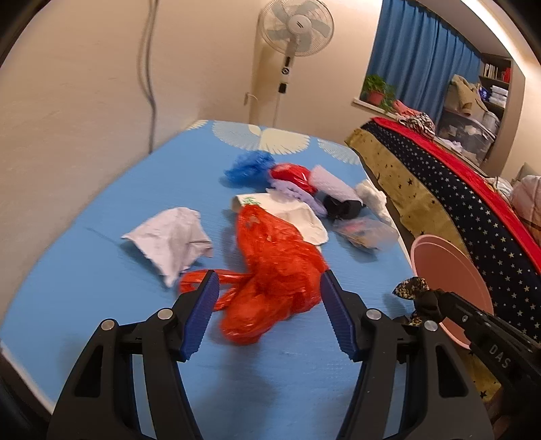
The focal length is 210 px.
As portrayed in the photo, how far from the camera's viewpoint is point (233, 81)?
2.581 ft

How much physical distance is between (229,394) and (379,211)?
0.980ft

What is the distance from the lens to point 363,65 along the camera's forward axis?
3.675 feet

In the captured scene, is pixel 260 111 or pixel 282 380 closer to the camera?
pixel 282 380

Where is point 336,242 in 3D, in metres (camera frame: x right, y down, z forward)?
(0.085, 0.028, 0.260)

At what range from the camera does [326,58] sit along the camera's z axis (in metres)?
1.12

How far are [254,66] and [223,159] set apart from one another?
1112 millimetres

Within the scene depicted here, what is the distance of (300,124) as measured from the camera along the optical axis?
1.48m

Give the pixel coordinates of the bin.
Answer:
(449, 264)

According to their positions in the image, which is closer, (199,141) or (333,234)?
(333,234)

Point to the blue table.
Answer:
(84, 288)

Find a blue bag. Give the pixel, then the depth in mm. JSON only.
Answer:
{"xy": [248, 167], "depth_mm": 308}

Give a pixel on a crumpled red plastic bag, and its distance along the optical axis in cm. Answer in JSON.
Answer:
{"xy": [274, 270], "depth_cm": 15.3}

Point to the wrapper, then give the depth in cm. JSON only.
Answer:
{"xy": [410, 288], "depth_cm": 17.3}

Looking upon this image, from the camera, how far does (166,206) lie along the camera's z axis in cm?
24.8

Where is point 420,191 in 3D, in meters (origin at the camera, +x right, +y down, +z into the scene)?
(0.456, -0.090, 0.510)

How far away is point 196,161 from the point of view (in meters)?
0.36

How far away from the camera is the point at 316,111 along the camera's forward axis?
140.3cm

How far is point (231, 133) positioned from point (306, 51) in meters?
0.97

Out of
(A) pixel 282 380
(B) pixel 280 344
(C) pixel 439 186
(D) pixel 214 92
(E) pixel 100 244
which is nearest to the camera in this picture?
(A) pixel 282 380

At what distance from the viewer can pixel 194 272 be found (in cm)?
16.5

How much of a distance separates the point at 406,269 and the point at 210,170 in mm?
339
